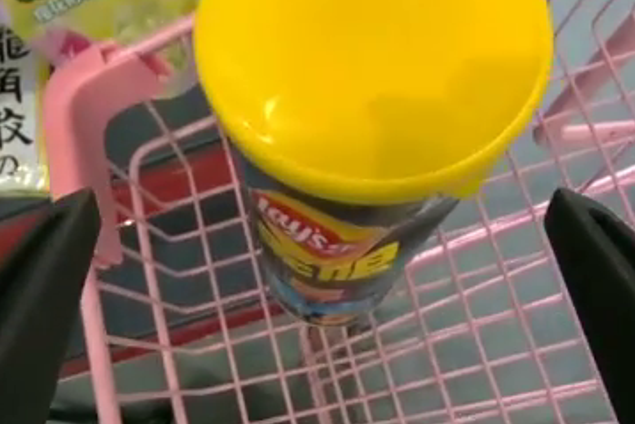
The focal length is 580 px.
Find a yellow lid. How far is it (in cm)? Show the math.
Location: (373, 32)
Endpoints: (195, 56), (550, 56)
Size in the image = 550 − 195 = 355 px
Physical size ≈ 6.1 cm
Distance from the camera = focal length × physical size ÷ size in the image = 580 × 6.1 ÷ 355 = 10.0 cm
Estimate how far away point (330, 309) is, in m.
0.233
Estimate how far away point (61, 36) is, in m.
0.393
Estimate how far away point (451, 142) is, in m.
0.096
